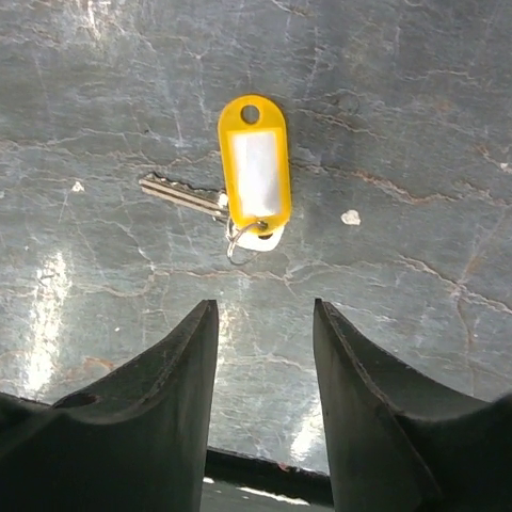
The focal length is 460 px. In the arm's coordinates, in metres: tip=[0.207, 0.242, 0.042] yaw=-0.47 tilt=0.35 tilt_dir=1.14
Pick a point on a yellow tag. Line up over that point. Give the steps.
Yellow tag: at (252, 122)
Spot straight below the gripper: (266, 258)
Error right in the picture ≈ -0.004 m
Error up in the picture ≈ 0.053 m
Picture right, in the arm's axes = (cos(yaw), sin(yaw)) = (cos(-0.47), sin(-0.47)) = (0.892, -0.453)
Picture up, in the arm's axes = (-sin(yaw), cos(yaw)) = (0.453, 0.892)
Move = error right × picture right + error up × picture up = -0.004 × (0.892, -0.453) + 0.053 × (0.453, 0.892) = (0.020, 0.049) m
Goal = tip + move = (0.207, 0.242) + (0.020, 0.049) = (0.227, 0.291) m
Length of the move = √(0.020² + 0.049²) = 0.053 m
Lined up before moving (within 0.02 m)? 0.053 ≥ 0.02, so no
